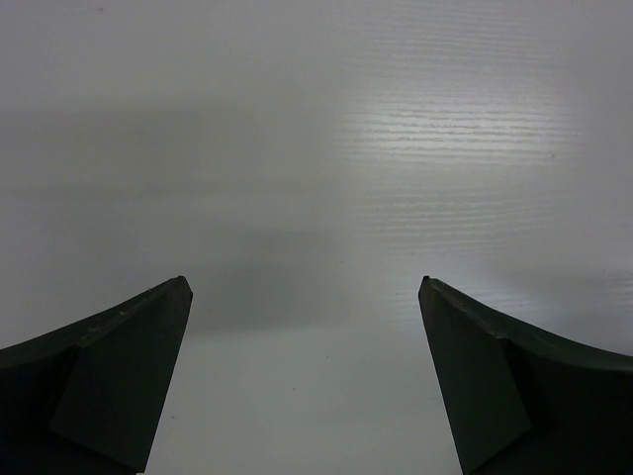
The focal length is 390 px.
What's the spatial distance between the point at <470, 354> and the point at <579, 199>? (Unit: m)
Just about 0.202m.
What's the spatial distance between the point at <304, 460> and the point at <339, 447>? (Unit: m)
Just about 0.028m.
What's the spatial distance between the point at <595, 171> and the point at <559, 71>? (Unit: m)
Just about 0.067m.
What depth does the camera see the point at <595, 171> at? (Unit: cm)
I'd say 24.2cm.
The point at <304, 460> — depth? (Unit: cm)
It's about 28.3cm away.
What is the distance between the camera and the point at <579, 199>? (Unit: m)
Roughly 0.246m from the viewpoint.
